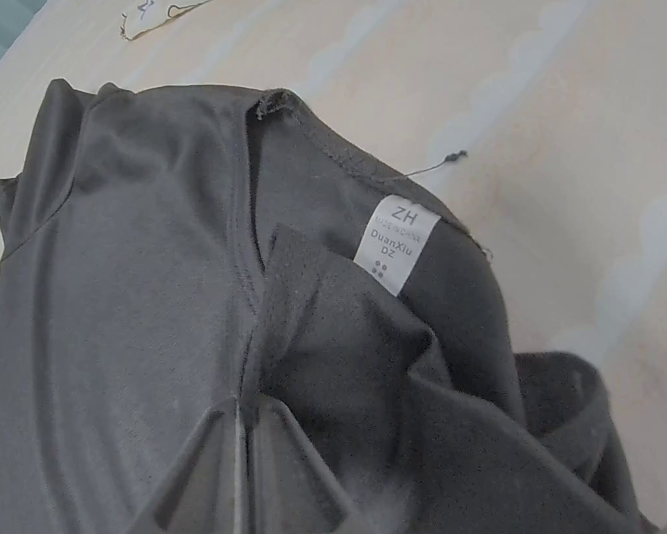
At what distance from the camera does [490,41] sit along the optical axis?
130 mm

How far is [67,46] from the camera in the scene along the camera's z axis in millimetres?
306

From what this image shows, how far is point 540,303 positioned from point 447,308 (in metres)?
0.032

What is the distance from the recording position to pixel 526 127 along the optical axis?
118mm

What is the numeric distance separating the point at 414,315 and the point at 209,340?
0.077 meters

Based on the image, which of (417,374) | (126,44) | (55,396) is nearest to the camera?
(417,374)

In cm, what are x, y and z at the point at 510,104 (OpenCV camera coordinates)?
(7.2, -5.9, 12.2)

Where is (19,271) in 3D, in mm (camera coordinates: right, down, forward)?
(-225, 10, 180)

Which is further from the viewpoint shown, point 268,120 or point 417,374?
point 268,120

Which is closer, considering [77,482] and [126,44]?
[77,482]

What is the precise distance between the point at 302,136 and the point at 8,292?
0.801 feet

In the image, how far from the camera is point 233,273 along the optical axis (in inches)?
5.21

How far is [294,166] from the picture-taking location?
138mm

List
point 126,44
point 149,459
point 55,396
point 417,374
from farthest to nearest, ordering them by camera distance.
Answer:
1. point 126,44
2. point 55,396
3. point 149,459
4. point 417,374

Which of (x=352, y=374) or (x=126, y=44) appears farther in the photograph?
(x=126, y=44)

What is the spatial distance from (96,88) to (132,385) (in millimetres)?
263

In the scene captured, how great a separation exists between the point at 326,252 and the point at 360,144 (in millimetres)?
50

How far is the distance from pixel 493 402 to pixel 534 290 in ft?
0.125

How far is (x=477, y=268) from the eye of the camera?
10.3 centimetres

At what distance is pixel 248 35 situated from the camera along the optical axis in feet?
0.580

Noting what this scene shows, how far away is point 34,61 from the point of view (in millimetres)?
358

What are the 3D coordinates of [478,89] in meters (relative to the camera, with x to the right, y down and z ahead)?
(0.062, -0.068, 0.127)

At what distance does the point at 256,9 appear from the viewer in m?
0.183
